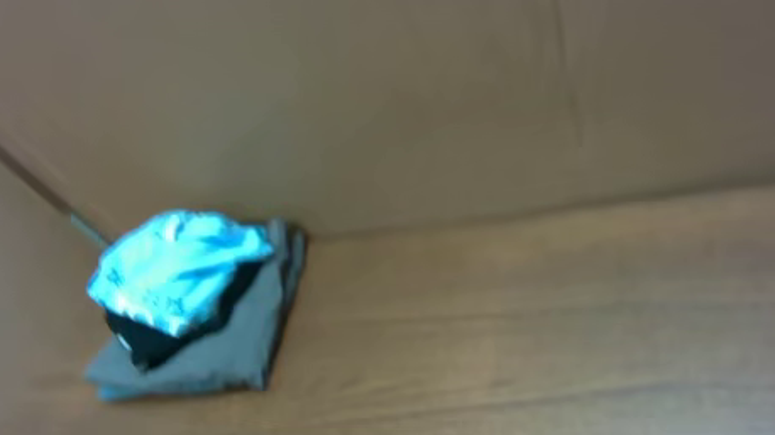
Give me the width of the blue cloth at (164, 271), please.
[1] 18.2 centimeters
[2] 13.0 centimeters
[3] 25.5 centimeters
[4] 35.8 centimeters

1

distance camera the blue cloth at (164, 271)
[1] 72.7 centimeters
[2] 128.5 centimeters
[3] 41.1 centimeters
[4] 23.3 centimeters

1

